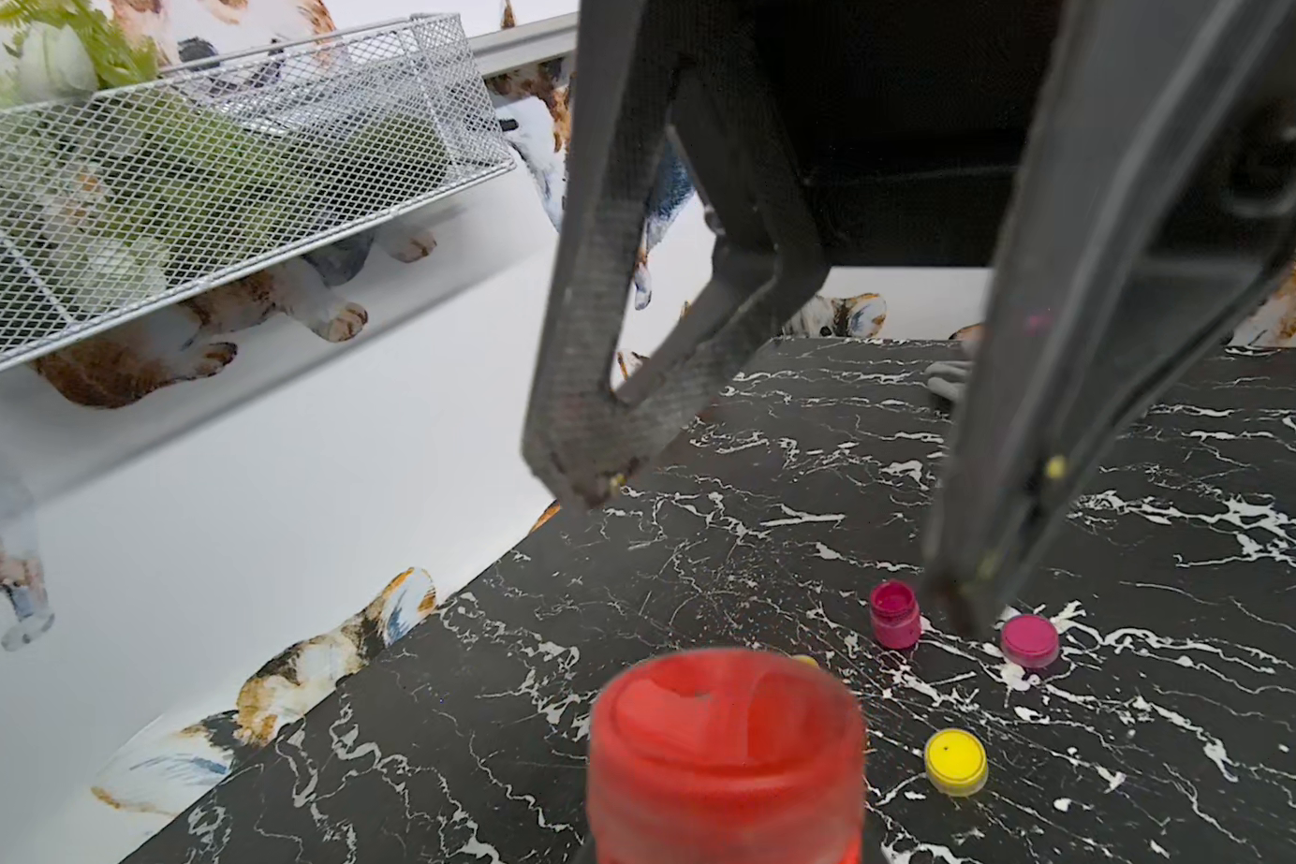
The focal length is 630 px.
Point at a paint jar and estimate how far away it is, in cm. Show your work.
Pixel: (727, 783)
Endpoints: (597, 859), (859, 859)
Apparent size = 859 - 597 = 262 px
Real size ~ 2.9 cm
Distance from the camera = focal length * real size / apparent size = 630 * 2.9 / 262 = 7.0 cm
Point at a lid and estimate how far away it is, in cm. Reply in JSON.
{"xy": [951, 753], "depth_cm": 35.8}
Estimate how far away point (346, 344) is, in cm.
59.5
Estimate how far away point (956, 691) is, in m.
0.399
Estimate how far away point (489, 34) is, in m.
0.610
